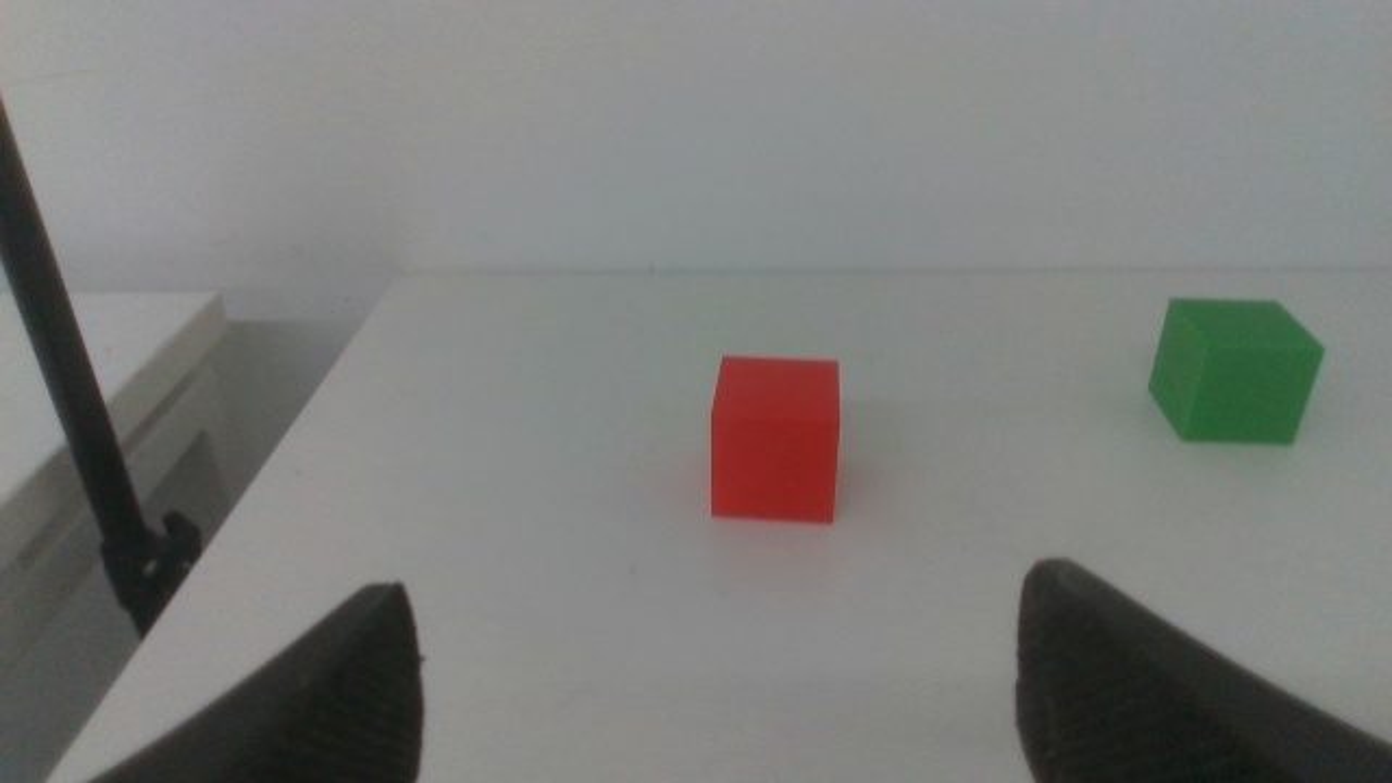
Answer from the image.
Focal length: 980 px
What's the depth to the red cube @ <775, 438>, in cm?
About 40.2 centimeters from the camera.
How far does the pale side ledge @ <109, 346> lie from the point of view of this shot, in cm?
About 57.7 centimeters.
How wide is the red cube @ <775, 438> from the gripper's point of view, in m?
That'd be about 0.051 meters.
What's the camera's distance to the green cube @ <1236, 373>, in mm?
That's 453 millimeters.
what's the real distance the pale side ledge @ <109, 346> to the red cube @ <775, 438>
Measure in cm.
About 41.5 centimeters.
